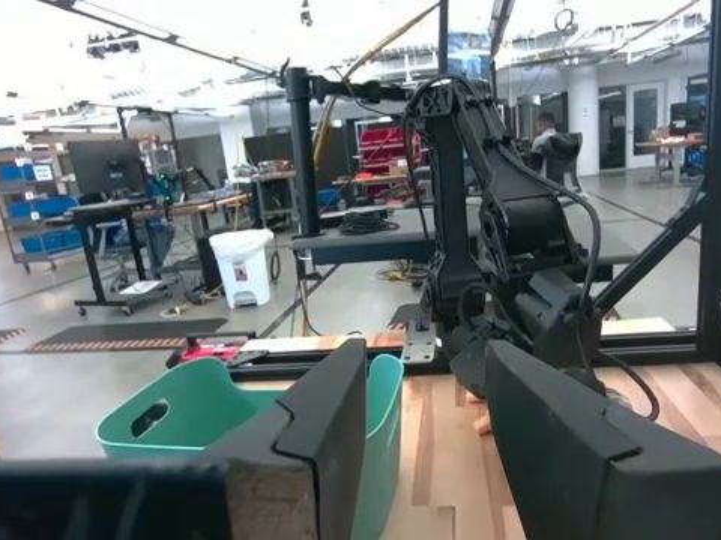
In the depth comparison of the surface at <718, 495> and the surface at <141, 194>, the closer one is the surface at <718, 495>.
The distance from the surface at <718, 495> to the surface at <110, 390> is 325 cm.
Between the surface at <284, 297> and the surface at <110, 390>, the more distant from the lens is the surface at <284, 297>.
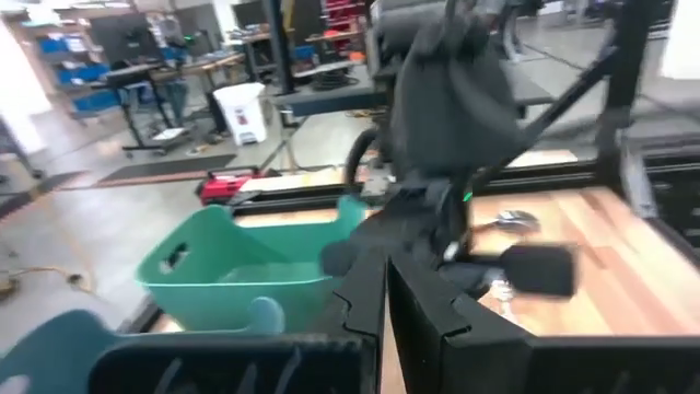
In the depth comparison of the surface at <140, 229> and the surface at <273, 275>, the closer one is the surface at <273, 275>.
The distance from the surface at <273, 275> to the surface at <107, 274> is 220 cm.
Between the surface at <158, 177> and the surface at <548, 286>, the more distant from the lens is the surface at <158, 177>.
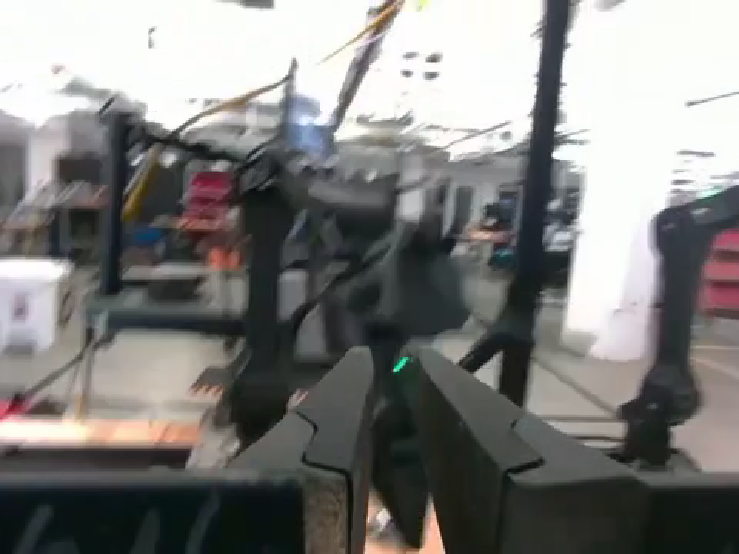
In the depth comparison of the surface at <148, 294> and the surface at <54, 53>, the closer one is the surface at <148, 294>.
The distance from the surface at <110, 245> to the surface at <33, 126> is 427 cm.
Between the surface at <163, 70> and the surface at <110, 245>, the more distant from the lens is the surface at <163, 70>.
